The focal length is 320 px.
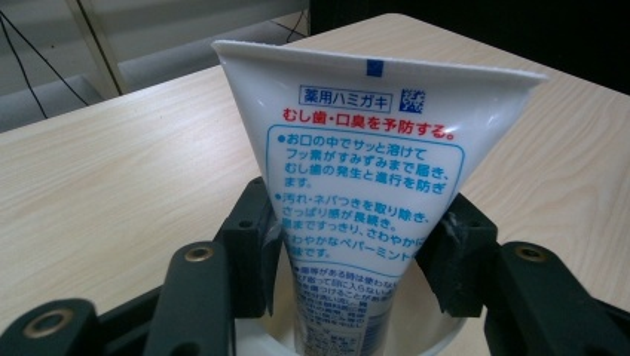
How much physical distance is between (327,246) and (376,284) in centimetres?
1.5

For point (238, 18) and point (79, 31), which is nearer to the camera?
point (79, 31)

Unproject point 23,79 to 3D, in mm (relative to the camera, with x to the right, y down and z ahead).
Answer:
(-949, -322, 1040)

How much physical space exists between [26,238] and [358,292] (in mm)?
233

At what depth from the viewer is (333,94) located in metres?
0.065

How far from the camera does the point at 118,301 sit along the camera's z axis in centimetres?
17.9

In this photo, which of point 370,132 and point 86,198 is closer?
point 370,132

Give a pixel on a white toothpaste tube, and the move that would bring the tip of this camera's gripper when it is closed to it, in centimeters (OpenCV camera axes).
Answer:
(363, 171), offset (0.1, -0.9, -4.4)

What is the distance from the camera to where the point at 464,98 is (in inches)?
2.43

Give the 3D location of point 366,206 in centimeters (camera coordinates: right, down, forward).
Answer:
(1.1, 0.6, 7.1)

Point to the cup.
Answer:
[259,337]

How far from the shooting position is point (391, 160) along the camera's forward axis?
6.7 cm

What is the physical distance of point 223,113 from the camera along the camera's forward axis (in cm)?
30.7

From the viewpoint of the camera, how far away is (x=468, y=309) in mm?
77

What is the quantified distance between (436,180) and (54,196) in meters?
0.266

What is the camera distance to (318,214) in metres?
0.074

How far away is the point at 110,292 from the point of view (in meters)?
0.182

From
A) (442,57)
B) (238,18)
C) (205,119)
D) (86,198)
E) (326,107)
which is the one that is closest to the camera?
(326,107)

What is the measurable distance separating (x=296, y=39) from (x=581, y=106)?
1.824 meters
